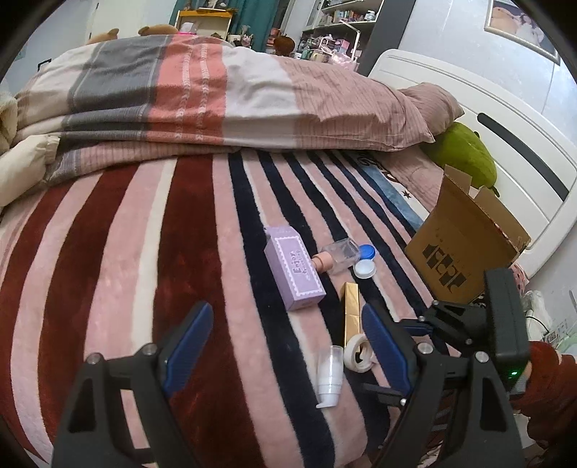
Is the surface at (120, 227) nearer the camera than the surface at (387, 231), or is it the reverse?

surface at (120, 227)

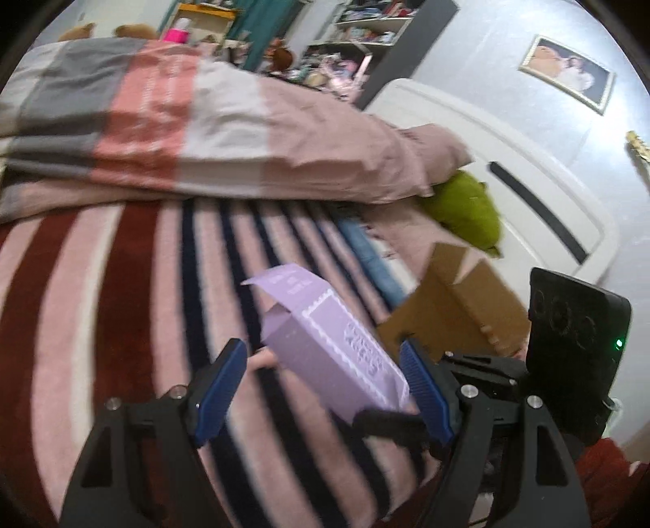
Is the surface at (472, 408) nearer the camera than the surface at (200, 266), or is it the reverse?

surface at (472, 408)

